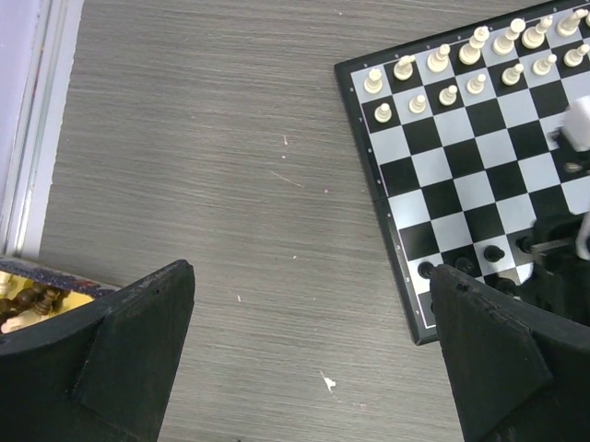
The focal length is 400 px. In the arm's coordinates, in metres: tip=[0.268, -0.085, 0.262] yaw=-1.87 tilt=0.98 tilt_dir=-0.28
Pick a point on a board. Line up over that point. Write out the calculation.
Board: pixel (460, 160)
Spot straight below the gripper: (323, 268)
Error right in the picture ≈ 0.131 m
Error up in the picture ≈ 0.102 m
Picture right, in the arm's axes = (cos(yaw), sin(yaw)) = (cos(-1.87), sin(-1.87)) = (-0.295, -0.956)
Picture up, in the arm's axes = (-sin(yaw), cos(yaw)) = (0.956, -0.295)
Move = error right · picture right + error up · picture up = 0.131 · (-0.295, -0.956) + 0.102 · (0.956, -0.295) = (0.059, -0.155) m
Target = tip + move = (0.268, -0.085) + (0.059, -0.155) = (0.327, -0.240) m
Distance to move = √(0.059² + (-0.155)²) = 0.166 m
Lined up before moving (within 0.02 m)? 0.166 ≥ 0.02, so no
